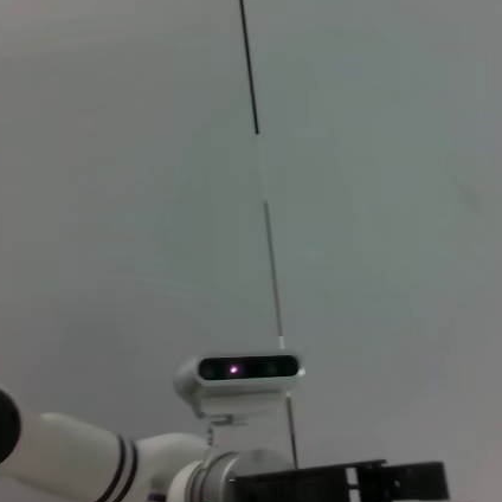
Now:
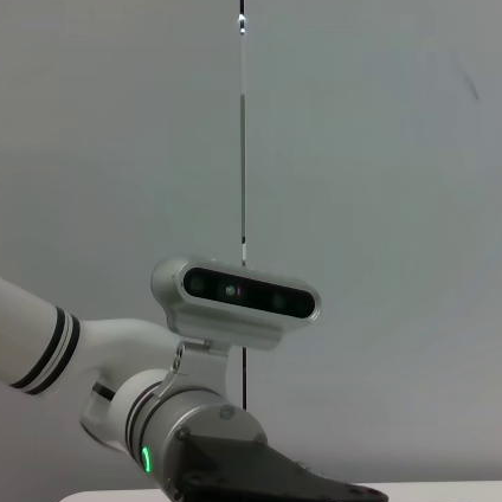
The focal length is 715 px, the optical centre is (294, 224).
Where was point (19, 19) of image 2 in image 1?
[76, 183]
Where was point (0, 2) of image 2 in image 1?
[60, 171]
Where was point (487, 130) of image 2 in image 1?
[493, 231]
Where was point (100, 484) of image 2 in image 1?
out of view
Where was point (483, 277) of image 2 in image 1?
out of view
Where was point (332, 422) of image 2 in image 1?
out of view
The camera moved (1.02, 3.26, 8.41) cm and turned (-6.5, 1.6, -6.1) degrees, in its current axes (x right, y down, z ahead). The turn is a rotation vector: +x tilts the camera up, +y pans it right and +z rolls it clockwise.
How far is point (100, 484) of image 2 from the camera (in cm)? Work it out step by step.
Match in image 1: out of view, so can't triangulate
Depth by eye ~ 75.2 cm
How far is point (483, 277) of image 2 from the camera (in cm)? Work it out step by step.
Match in image 1: out of view, so can't triangulate
Depth by eye ~ 73.7 cm
